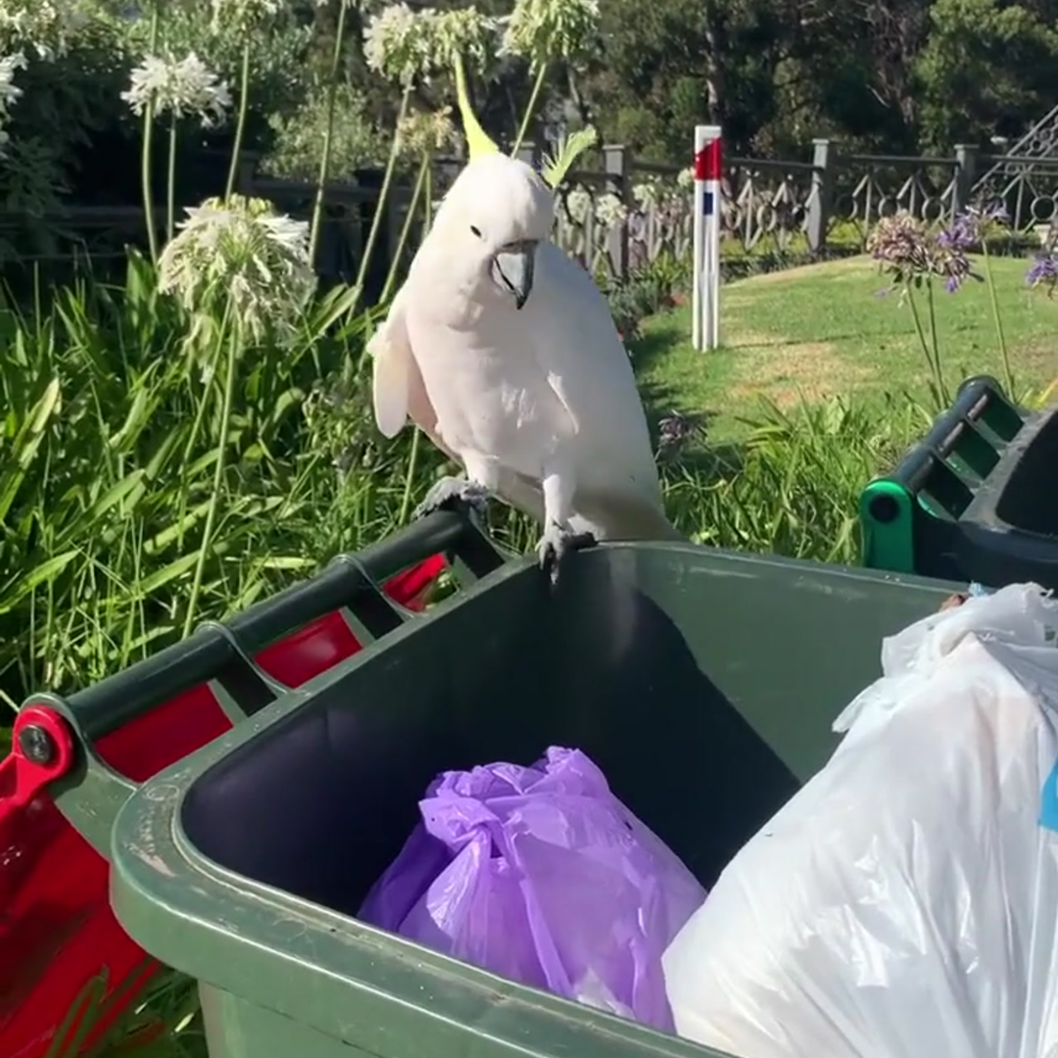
1. Estimate the camera's range to the purple plastic bag at (x=543, y=884). [metres]
1.39 m
2. The flower stem at (x=215, y=479): less than 4 m from camera? True or false?
True
3. Find out if the green bin handle at (x=235, y=655) is farther than 2.4 m from the camera
True or false?
False
4. Guess how far the point at (x=42, y=531) is from the lens. [metres]
2.21 m
5. Report the depth value at the point at (x=490, y=382). [metres]
2.00 m
6. Estimate the real-world distance between the green bin handle at (x=235, y=655) and the point at (x=858, y=669). [metres]
0.47 m
7. Give me the depth of the point at (x=807, y=905). [metres]
1.20 m
8. camera to the point at (x=858, y=669) distance pls
[metres]
1.52 m
